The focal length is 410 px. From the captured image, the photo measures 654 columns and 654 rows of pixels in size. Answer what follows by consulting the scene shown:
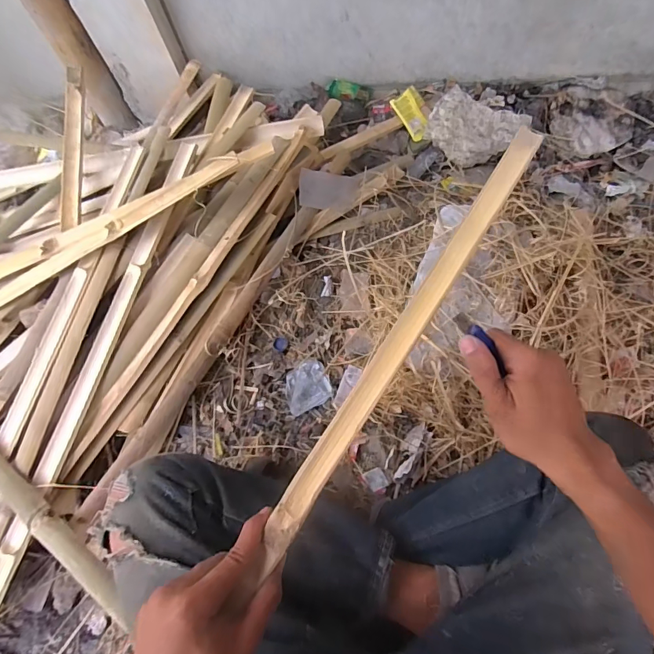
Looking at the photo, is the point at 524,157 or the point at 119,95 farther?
the point at 119,95

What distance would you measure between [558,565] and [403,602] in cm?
21.8

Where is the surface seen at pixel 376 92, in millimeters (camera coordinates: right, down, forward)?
(140, -638, 1079)

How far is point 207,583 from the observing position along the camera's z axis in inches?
12.36

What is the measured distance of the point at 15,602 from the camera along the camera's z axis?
0.717 metres

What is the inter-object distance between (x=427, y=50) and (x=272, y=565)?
1115 millimetres

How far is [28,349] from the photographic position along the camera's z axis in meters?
0.788

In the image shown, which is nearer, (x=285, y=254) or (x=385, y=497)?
(x=385, y=497)

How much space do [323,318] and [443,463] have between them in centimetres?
36.2

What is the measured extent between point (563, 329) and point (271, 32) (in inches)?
36.81

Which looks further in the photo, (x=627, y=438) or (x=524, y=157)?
(x=627, y=438)

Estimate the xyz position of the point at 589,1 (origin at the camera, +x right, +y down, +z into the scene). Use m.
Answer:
(0.586, -0.725, 0.823)

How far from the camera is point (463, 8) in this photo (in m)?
0.875

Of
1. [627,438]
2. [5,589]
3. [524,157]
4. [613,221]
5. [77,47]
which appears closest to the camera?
[524,157]

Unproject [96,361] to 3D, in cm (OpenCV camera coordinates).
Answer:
(-39.6, 5.7, 77.1)

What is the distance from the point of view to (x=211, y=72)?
1074 mm

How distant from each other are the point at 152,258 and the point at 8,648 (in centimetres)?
63.9

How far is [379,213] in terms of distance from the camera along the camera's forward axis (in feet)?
3.114

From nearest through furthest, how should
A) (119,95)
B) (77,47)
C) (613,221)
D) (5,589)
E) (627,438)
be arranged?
1. (627,438)
2. (5,589)
3. (613,221)
4. (77,47)
5. (119,95)

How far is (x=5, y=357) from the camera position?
84.4 centimetres

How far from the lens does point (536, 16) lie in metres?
0.872

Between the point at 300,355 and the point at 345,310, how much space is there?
0.131m

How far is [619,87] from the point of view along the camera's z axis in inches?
37.77
